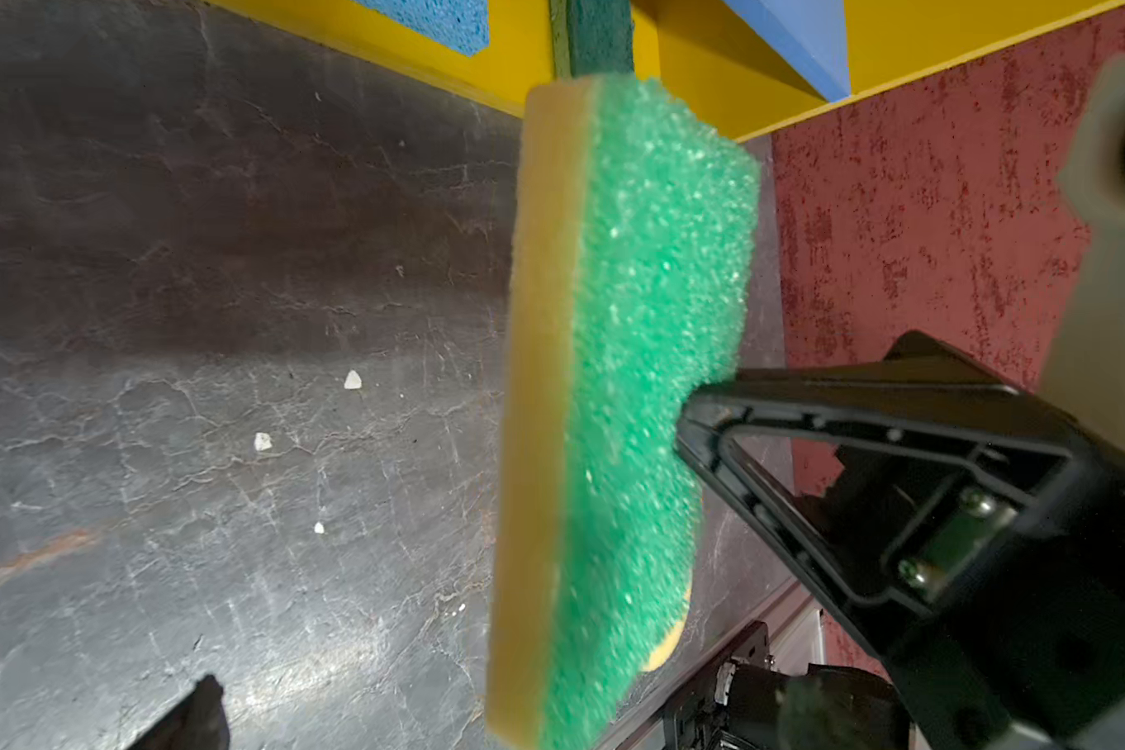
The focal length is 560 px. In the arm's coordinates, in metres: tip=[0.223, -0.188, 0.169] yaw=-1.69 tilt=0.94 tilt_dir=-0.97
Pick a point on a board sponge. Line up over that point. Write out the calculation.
Board sponge: pixel (634, 188)
Where the gripper would land: (185, 575)
Error right in the picture ≈ 0.007 m
Error up in the picture ≈ 0.081 m
Picture right, in the arm's axes = (cos(yaw), sin(yaw)) = (cos(-1.69), sin(-1.69)) = (-0.119, -0.993)
Picture up, in the arm's axes = (-sin(yaw), cos(yaw)) = (0.993, -0.119)
Move = error right * picture right + error up * picture up = 0.007 * (-0.119, -0.993) + 0.081 * (0.993, -0.119) = (0.080, -0.017) m
Goal = tip + move = (0.223, -0.188) + (0.080, -0.017) = (0.303, -0.205) m
Length of the move = sqrt(0.080^2 + (-0.017)^2) = 0.082 m
Lined up already (within 0.02 m)? 0.082 >= 0.02, so no
